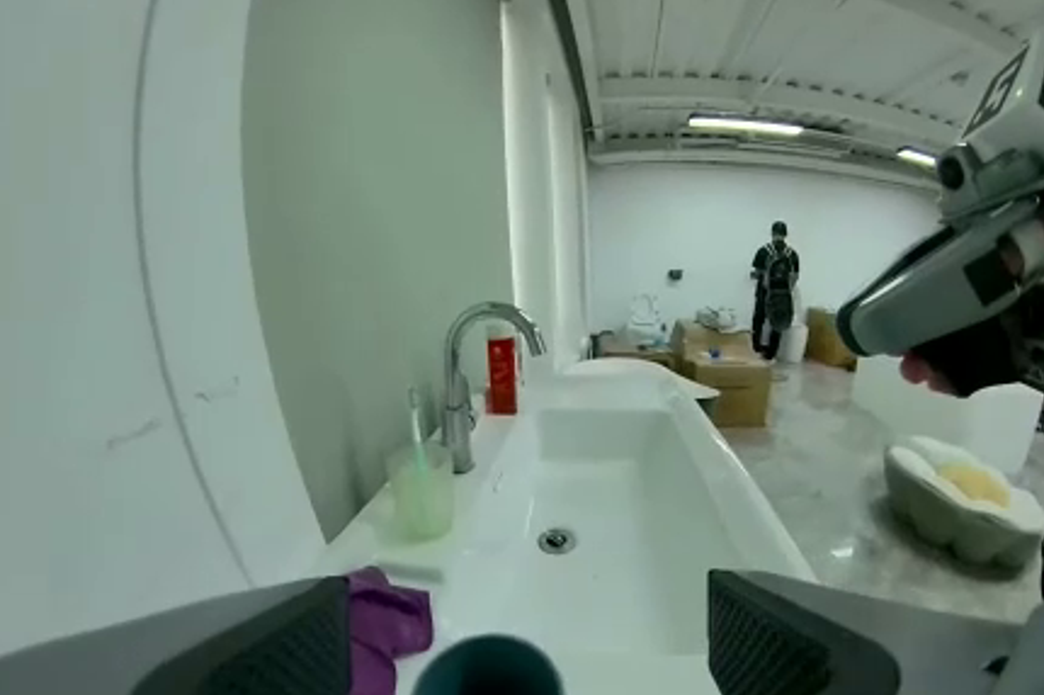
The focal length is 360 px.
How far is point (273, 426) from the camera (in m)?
0.279
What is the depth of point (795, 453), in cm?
207.9
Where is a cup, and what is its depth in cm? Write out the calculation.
Position in the image: (421, 477)
Edges: (421, 445), (421, 540)
Apparent size = 540 - 445 = 95 px
Physical size ~ 11.4 cm
Depth = focal length * physical size / apparent size = 360 * 11.4 / 95 = 43.2 cm
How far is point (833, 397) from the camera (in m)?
2.927
